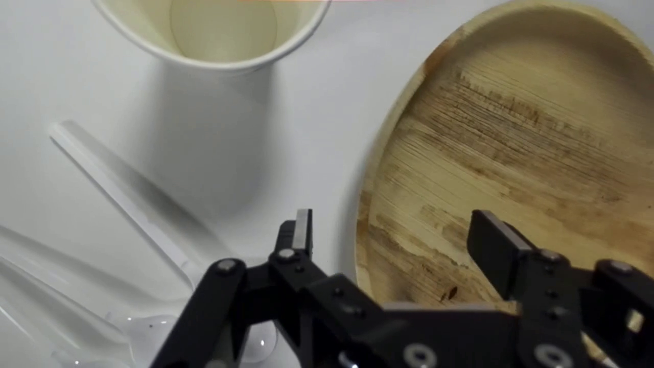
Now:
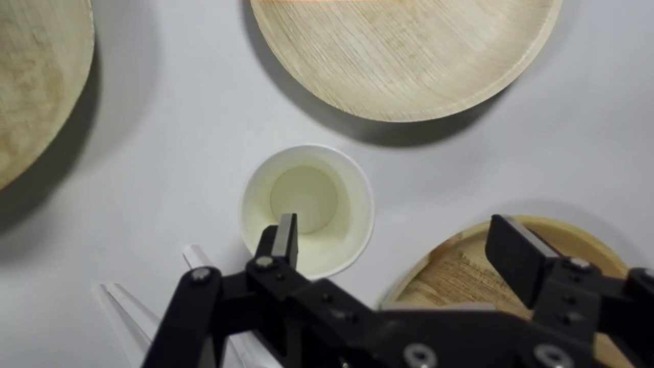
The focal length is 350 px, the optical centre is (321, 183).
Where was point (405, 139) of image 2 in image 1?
out of view
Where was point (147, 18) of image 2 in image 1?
out of view
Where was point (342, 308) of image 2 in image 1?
on the gripper
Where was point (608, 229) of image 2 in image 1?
[624, 19]
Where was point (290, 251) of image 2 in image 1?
on the gripper
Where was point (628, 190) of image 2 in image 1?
out of view
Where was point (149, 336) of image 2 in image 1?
[32, 272]
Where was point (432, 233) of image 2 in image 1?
[417, 53]
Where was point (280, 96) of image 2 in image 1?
out of view
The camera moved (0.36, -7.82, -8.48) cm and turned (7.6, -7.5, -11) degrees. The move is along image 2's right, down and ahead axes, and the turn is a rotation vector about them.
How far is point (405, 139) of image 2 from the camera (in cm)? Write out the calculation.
Same point in image 1: out of view, so can't triangulate
Depth ≈ 29.0 cm
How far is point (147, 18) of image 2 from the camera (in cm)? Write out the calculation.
Same point in image 1: out of view, so can't triangulate
Depth ≈ 27.0 cm
